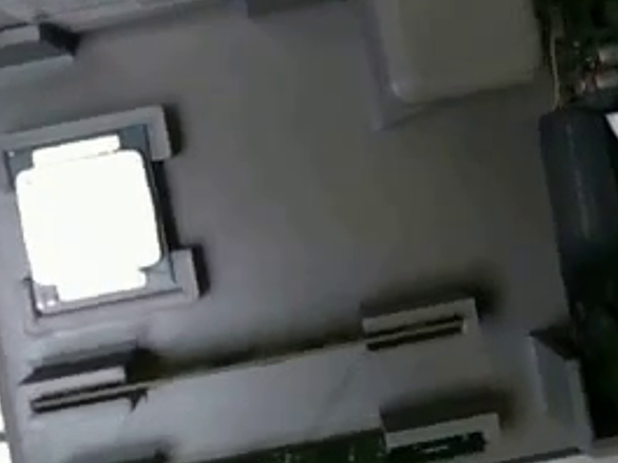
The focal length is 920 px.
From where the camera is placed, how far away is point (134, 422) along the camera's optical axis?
314 millimetres

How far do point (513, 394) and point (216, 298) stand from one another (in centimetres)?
10.3

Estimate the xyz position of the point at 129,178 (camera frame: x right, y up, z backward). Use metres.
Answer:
(-0.057, 0.017, -0.294)

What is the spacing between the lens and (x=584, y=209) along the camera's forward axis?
10.18 inches

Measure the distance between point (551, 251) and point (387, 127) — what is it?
6.8cm

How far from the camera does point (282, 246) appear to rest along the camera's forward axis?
30.9 cm

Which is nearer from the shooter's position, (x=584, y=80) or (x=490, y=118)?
(x=584, y=80)

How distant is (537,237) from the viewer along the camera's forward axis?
309 millimetres

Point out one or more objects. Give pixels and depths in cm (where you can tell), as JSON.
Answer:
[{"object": "grey parts tray", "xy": [310, 225], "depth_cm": 30.8}, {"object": "square processor", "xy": [92, 220], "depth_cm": 29.4}, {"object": "upright green card", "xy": [616, 249], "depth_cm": 24.2}, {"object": "ram", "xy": [265, 454]}]

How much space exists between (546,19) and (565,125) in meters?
0.03

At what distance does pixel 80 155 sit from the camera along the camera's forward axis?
29.5cm

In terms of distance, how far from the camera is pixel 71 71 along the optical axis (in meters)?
0.30

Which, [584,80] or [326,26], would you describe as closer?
[584,80]

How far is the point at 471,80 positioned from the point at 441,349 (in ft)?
0.52

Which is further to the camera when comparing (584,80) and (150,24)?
(150,24)

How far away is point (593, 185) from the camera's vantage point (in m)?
0.25

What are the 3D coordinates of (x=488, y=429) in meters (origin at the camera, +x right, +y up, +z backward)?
(0.055, -0.060, -0.293)

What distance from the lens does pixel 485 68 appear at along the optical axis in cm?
16.8
